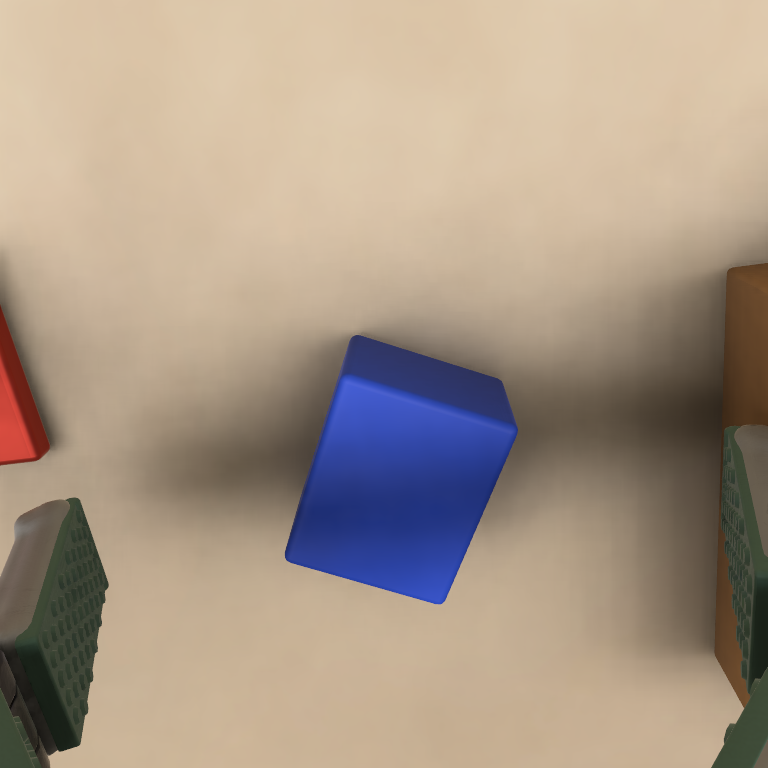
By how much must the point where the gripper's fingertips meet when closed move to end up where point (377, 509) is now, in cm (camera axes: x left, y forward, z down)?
(0.4, 0.1, 0.0)

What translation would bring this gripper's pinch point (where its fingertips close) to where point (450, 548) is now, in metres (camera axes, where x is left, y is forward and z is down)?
(-0.012, 0.004, 0.010)

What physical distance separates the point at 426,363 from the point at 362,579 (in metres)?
0.053

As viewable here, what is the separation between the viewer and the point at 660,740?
0.218m

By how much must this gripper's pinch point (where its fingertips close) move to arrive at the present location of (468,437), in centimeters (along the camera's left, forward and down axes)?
(-1.5, -0.7, -1.6)

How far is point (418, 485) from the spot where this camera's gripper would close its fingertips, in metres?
0.008

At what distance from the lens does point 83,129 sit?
0.517 ft

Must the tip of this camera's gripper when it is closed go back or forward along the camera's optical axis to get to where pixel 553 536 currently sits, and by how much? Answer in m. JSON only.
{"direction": "forward", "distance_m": 0.037}

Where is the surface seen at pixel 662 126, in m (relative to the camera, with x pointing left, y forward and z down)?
(-0.061, 0.153, -0.056)

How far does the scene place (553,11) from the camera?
0.478 feet

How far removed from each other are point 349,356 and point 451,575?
0.184 ft

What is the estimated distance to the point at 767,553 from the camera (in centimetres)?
10.6

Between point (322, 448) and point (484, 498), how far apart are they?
37 mm

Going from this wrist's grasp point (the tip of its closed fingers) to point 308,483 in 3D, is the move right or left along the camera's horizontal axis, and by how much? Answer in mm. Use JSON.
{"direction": "left", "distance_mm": 20}

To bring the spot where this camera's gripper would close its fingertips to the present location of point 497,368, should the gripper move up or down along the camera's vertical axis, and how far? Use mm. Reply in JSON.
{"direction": "up", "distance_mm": 32}

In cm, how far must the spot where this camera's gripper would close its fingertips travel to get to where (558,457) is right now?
5.2

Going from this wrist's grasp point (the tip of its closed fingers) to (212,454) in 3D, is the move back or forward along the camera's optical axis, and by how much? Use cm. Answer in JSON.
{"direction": "forward", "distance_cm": 3.1}

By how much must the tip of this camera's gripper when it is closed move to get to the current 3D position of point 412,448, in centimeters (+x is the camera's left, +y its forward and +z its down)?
(-0.3, -0.5, -1.4)

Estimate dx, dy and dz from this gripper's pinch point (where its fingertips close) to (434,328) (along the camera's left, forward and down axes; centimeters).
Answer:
(-1.0, 1.6, -4.1)

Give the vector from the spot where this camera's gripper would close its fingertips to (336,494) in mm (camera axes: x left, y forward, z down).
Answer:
(13, 0, -3)
